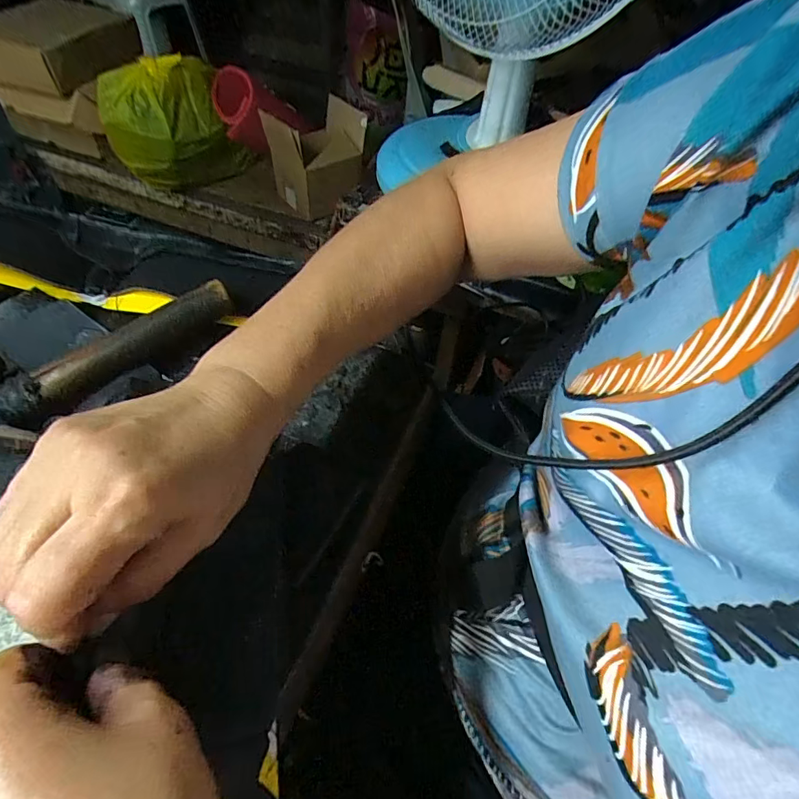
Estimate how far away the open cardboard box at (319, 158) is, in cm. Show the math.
Endpoints: (330, 96), (330, 215)
Real size ~ 23.8 cm
Apparent size = 215 - 96 = 119 px
Focal length ~ 460 px
Depth = focal length * real size / apparent size = 460 * 23.8 / 119 = 92.0 cm
